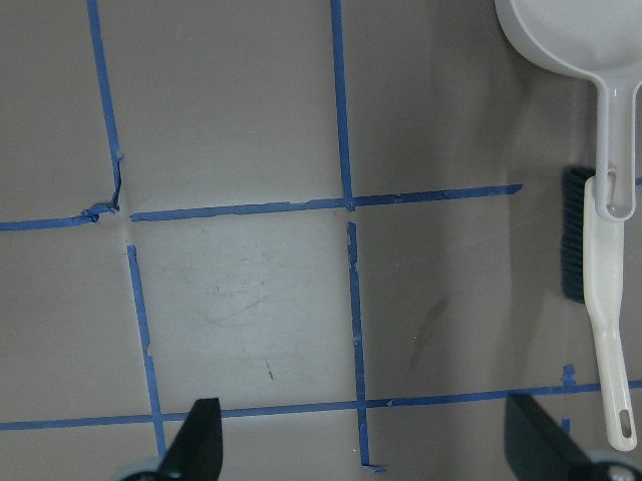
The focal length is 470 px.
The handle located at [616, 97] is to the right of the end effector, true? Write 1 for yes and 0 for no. 1
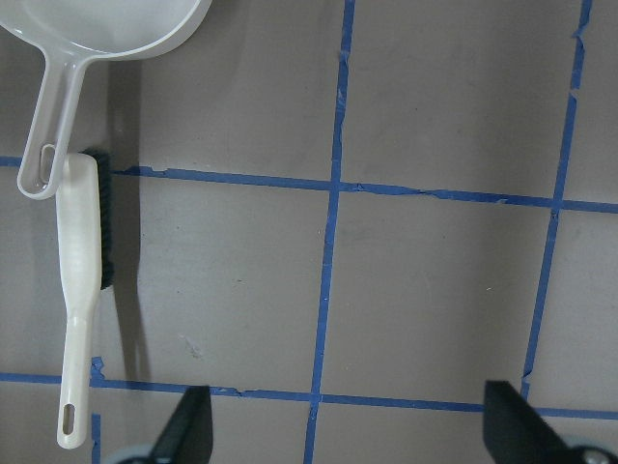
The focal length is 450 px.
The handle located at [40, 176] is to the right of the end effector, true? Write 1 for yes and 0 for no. 0
